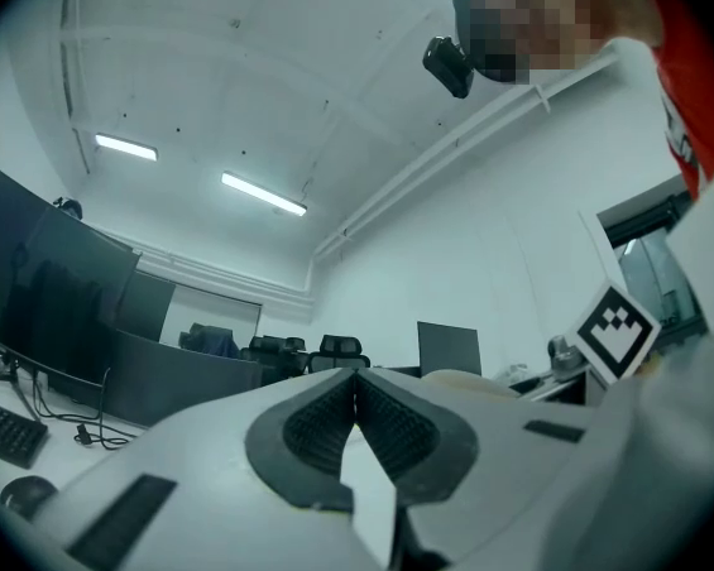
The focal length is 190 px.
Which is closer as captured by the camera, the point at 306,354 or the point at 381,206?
the point at 381,206

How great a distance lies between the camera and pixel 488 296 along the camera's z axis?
133.3cm

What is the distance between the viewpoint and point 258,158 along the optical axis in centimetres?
211.6

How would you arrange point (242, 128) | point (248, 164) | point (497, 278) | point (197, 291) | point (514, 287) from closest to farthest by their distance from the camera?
1. point (514, 287)
2. point (497, 278)
3. point (242, 128)
4. point (248, 164)
5. point (197, 291)

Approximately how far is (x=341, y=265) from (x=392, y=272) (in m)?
1.233

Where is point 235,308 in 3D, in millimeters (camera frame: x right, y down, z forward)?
(-2158, 447, 3050)

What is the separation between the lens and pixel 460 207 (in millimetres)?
1677

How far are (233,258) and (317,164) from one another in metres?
2.117

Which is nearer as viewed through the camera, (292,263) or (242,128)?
(242,128)

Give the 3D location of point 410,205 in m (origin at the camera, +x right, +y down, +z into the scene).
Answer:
(0.686, -1.019, 2.269)

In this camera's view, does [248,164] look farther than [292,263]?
No

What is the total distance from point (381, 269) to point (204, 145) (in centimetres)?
305.4

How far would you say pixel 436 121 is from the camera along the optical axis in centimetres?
160.5

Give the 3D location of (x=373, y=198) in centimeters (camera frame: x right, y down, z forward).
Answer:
(20.0, -102.1, 210.9)

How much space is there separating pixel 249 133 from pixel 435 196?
2434 mm

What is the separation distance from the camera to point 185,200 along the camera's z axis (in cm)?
256.3

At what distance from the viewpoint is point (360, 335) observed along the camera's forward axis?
2.398 m

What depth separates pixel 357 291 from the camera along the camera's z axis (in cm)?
271.3

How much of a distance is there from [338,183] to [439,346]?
2541 mm

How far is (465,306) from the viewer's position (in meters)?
1.465

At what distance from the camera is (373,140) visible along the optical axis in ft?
6.335

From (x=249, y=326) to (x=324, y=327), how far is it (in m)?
1.359

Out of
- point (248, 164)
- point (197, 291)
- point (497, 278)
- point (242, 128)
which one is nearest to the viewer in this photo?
point (497, 278)
